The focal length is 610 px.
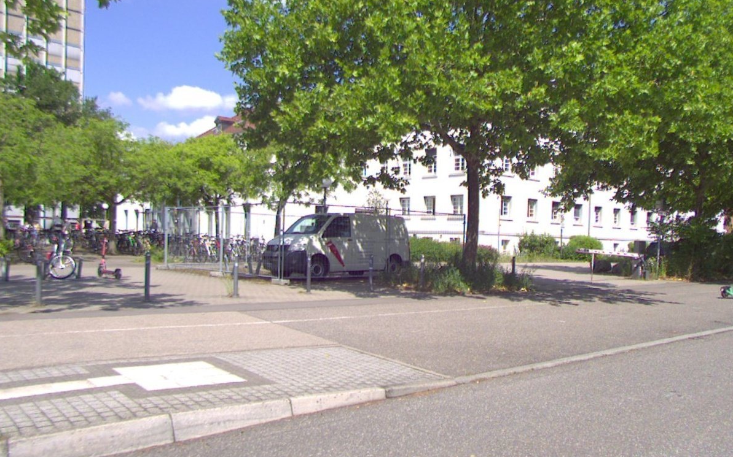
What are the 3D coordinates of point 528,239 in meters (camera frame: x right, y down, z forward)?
(10.46, 0.71, 39.30)

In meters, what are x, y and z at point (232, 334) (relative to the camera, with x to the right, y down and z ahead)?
(-1.72, 1.31, 7.80)

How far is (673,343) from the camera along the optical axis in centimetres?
911

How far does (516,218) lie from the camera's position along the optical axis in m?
40.6

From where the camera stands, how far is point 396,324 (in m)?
9.36

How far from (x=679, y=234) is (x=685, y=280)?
323cm

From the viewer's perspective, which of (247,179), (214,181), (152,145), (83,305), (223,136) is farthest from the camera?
(214,181)

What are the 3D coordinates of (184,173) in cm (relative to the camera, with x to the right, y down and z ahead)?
(-849, -248, 2867)

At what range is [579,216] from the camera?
46370mm

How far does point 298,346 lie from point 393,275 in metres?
8.47

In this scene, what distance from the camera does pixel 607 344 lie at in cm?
857

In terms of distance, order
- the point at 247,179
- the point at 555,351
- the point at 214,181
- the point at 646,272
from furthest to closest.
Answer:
1. the point at 214,181
2. the point at 247,179
3. the point at 646,272
4. the point at 555,351

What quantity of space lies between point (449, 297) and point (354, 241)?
16.1 feet

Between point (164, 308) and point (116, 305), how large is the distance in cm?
82

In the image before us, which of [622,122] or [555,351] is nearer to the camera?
[555,351]

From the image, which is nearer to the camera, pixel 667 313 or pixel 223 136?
pixel 667 313

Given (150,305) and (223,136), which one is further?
(223,136)

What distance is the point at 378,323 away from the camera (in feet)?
30.7

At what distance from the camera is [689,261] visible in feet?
77.1

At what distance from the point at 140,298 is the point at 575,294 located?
10.4 metres

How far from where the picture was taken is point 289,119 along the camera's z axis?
12795 millimetres

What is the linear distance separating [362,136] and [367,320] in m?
5.74

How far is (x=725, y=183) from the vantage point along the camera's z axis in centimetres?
2952
